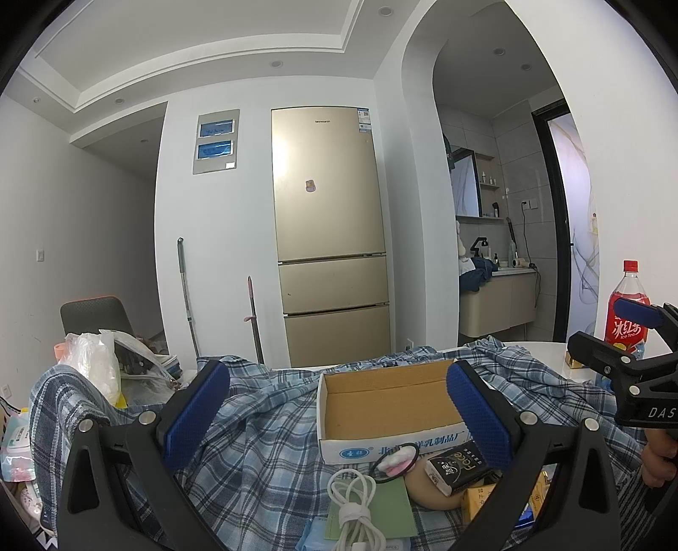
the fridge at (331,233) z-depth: 121.9 centimeters
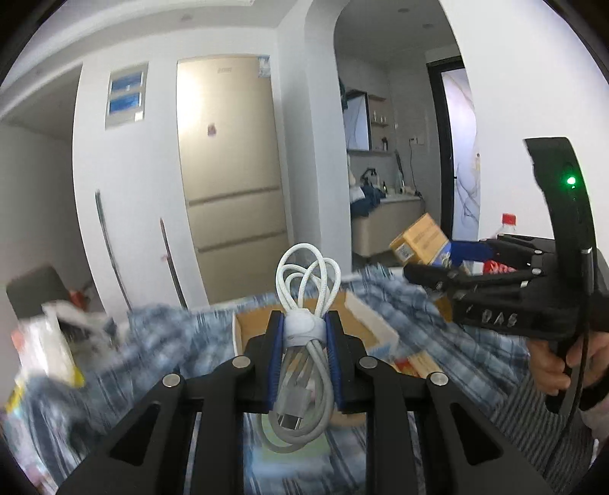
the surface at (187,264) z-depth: 157.8 centimeters
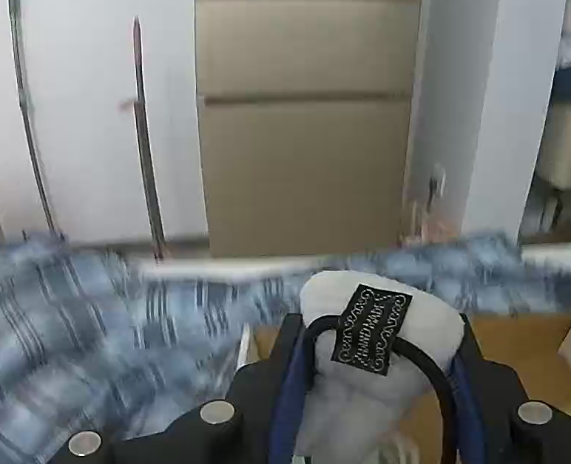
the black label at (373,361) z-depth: 10.4 centimeters
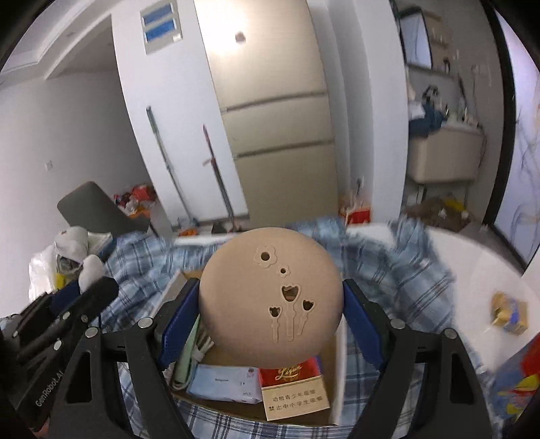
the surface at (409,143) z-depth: 102.4 centimeters
